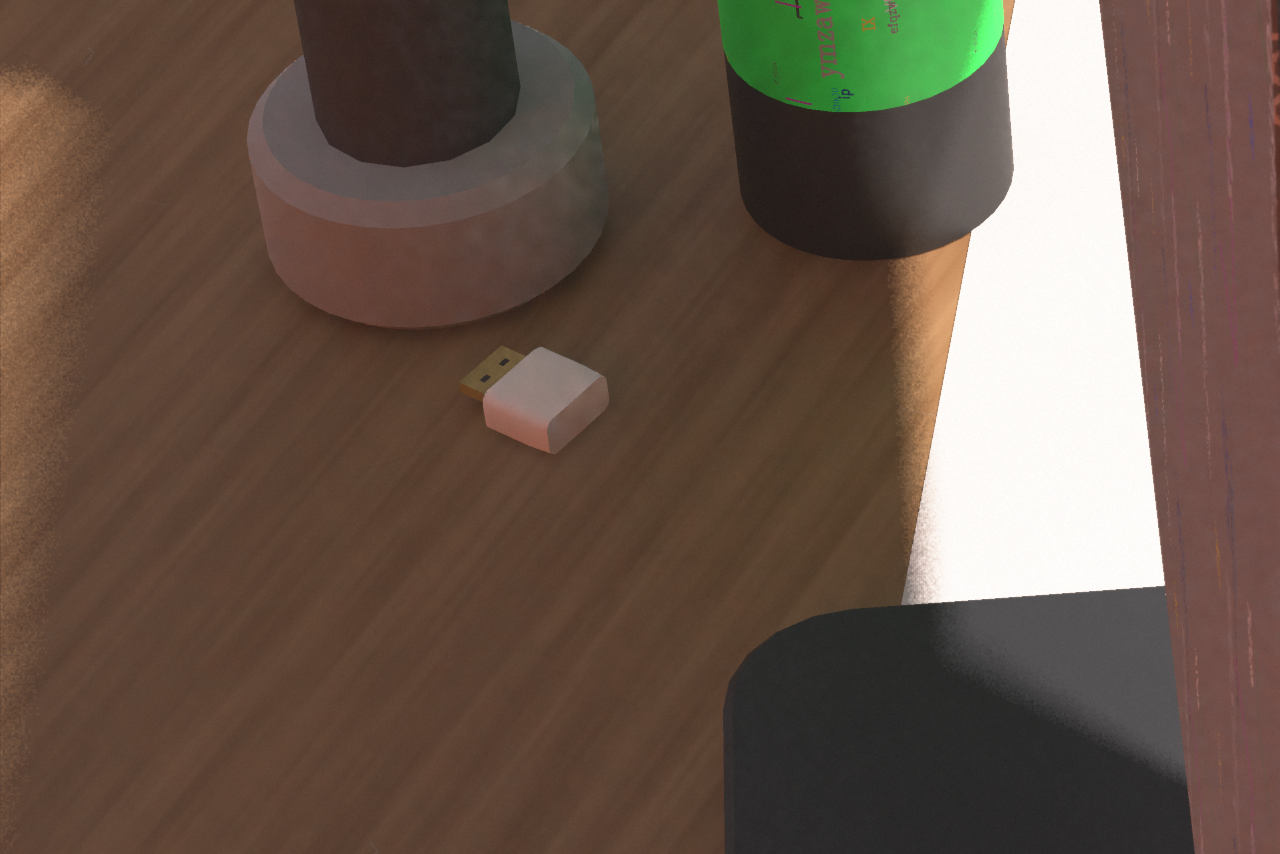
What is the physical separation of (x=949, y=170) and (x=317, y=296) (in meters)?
0.14

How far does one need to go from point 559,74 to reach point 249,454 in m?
0.11

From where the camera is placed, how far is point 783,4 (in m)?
1.02

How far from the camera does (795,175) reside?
3.447 feet

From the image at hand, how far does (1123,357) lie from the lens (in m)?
1.03

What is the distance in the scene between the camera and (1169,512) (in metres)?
0.73

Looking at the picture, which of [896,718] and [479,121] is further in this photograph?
[479,121]

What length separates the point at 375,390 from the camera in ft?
3.43

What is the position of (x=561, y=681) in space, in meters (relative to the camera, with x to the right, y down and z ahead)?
(-0.015, 0.050, 0.972)

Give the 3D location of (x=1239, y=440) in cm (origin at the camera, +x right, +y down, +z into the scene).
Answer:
(6.1, 0.1, 50.2)

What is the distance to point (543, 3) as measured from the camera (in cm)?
114.4

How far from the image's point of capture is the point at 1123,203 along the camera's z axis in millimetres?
840

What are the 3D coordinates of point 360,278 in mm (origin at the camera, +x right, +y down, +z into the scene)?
(-59, -31, 1048)

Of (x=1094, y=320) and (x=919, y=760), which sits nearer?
(x=919, y=760)

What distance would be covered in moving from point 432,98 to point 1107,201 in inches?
5.86

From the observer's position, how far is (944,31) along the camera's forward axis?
3.368 feet

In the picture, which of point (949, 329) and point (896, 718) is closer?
point (896, 718)

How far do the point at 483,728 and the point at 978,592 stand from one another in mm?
101

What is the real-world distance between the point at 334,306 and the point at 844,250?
11.0 cm

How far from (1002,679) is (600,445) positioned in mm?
120

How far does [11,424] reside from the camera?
41.32 inches
